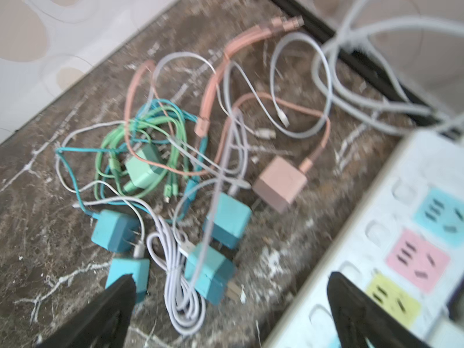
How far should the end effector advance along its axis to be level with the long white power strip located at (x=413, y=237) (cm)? In the pointing direction, the distance still to close between the jaws and the long white power strip located at (x=413, y=237) is 6.2 cm.
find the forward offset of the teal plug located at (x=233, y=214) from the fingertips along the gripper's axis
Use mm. Looking down the gripper's axis, the fingertips are behind the teal plug located at (x=233, y=214) by 107 mm.
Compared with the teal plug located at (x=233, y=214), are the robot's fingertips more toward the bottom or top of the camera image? The robot's fingertips are nearer the bottom of the camera image than the teal plug located at (x=233, y=214).
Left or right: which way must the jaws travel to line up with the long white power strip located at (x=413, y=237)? In this image, the long white power strip located at (x=413, y=237) sits on the gripper's right.
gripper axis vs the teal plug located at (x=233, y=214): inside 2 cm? No
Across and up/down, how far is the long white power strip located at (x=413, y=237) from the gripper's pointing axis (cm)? The alignment correction needed for the long white power strip located at (x=413, y=237) in the tool frame is 15.7 cm right and 3.4 cm down.
